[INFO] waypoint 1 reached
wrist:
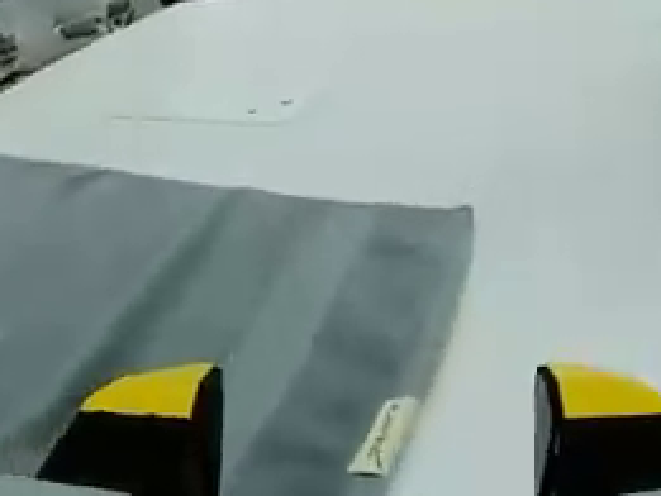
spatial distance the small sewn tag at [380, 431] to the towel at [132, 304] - 17.5cm
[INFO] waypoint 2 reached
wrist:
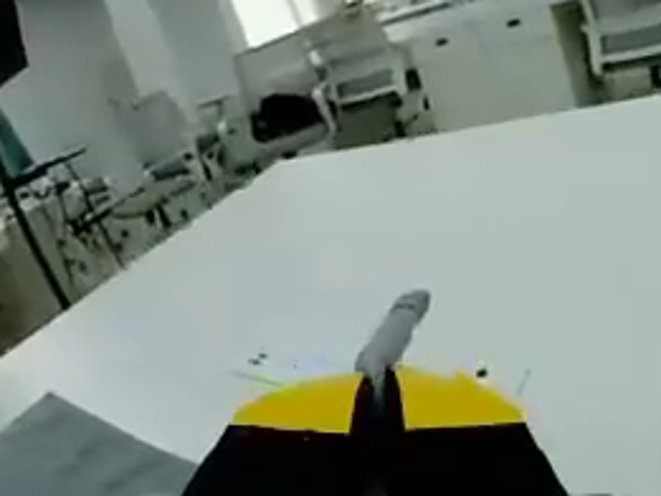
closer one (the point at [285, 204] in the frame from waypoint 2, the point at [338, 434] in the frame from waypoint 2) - the point at [338, 434] in the frame from waypoint 2
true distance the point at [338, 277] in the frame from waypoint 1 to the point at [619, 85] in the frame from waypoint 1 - 31.4cm
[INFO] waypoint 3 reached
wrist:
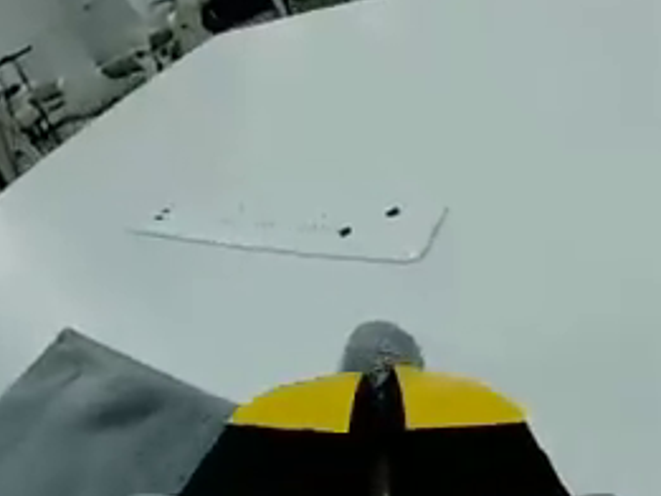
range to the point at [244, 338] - 30.4cm
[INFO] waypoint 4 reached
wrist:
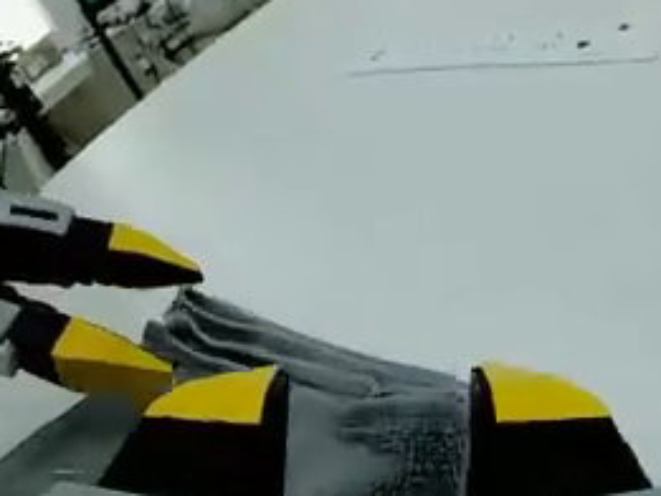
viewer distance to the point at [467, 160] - 30.3cm
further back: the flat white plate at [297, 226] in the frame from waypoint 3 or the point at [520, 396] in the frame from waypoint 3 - the flat white plate at [297, 226] in the frame from waypoint 3
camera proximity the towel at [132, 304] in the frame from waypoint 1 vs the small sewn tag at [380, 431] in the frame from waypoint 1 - the small sewn tag
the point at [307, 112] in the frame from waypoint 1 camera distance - 49.1cm
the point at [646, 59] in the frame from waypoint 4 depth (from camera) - 27.9cm
